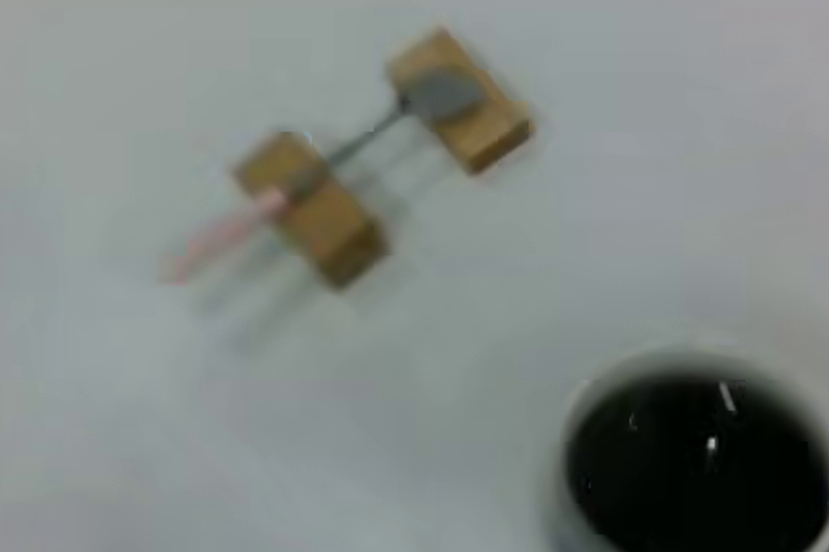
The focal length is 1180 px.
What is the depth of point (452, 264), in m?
0.412
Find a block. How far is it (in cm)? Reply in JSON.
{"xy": [498, 126], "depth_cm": 42.5}
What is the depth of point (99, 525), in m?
0.409
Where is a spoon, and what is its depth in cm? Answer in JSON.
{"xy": [438, 95], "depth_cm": 43.7}
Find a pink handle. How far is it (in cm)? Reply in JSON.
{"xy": [219, 237], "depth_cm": 43.8}
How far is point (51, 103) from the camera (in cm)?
48.6
